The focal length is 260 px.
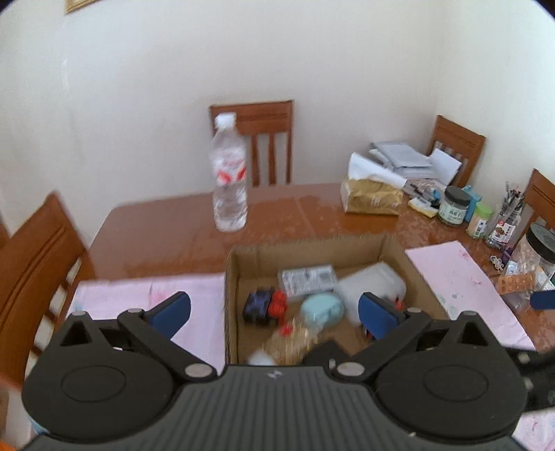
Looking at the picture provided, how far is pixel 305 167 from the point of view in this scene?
1347 millimetres

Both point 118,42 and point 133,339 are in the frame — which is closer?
point 133,339

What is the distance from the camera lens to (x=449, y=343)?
6.5 centimetres

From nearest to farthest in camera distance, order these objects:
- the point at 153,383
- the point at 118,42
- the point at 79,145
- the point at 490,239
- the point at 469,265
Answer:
the point at 153,383
the point at 469,265
the point at 490,239
the point at 118,42
the point at 79,145

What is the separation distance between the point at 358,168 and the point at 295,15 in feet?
3.05

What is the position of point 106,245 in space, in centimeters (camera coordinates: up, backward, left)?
(-2.6, -47.1, 36.2)

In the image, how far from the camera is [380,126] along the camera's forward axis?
128.1cm

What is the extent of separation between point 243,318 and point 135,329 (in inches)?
9.69

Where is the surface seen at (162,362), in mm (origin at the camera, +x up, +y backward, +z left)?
(-37, -63, 33)

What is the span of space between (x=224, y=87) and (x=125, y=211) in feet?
2.53

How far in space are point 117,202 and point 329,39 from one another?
4.525ft

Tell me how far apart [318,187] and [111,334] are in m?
0.63

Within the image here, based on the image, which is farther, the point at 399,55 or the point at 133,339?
the point at 399,55

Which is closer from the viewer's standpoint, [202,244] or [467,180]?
[202,244]

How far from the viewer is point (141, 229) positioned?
513 millimetres

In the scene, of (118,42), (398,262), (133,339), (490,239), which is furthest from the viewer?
(118,42)

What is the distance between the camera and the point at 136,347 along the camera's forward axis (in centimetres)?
7.5

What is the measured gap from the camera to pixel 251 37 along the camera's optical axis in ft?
2.98

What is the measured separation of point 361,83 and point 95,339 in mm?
1421

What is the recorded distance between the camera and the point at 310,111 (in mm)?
1175

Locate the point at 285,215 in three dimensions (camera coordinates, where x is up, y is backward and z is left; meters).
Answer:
(0.039, -0.554, -0.023)

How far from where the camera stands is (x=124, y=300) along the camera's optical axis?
351mm

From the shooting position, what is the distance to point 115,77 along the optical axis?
0.86 metres
